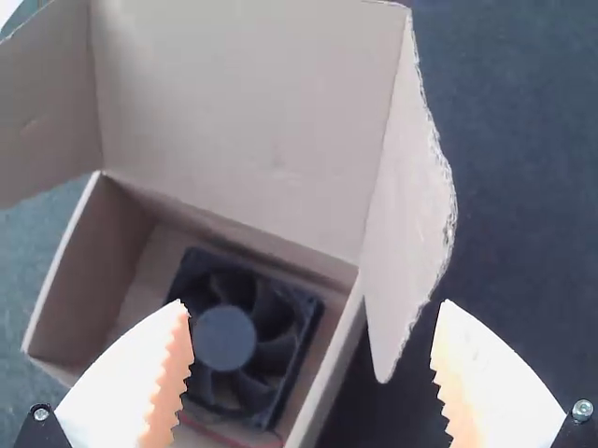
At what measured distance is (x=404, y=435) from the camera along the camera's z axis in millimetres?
301

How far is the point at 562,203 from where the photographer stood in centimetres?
33.2

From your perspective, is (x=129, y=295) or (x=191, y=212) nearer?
(x=191, y=212)

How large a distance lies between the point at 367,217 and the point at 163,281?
18.1 cm

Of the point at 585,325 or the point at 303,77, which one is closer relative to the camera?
the point at 303,77

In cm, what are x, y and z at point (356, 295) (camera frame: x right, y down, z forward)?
(2.4, 2.9, 24.5)

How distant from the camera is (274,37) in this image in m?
0.197

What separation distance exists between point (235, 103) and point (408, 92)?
0.291ft

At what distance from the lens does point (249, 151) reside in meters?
0.238

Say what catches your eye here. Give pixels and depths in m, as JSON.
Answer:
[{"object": "box", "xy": [84, 279], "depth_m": 0.302}, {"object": "fan", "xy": [239, 343], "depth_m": 0.304}]

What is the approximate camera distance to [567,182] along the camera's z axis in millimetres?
336

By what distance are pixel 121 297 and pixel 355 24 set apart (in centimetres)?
25.9

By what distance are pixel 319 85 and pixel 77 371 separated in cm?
23.4

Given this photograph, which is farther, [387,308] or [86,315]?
[86,315]

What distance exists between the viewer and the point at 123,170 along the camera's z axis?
28.4cm

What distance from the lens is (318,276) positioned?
0.325 m

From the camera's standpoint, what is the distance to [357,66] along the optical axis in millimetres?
191

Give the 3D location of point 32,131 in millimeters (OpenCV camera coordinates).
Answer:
(-143, -55, 229)
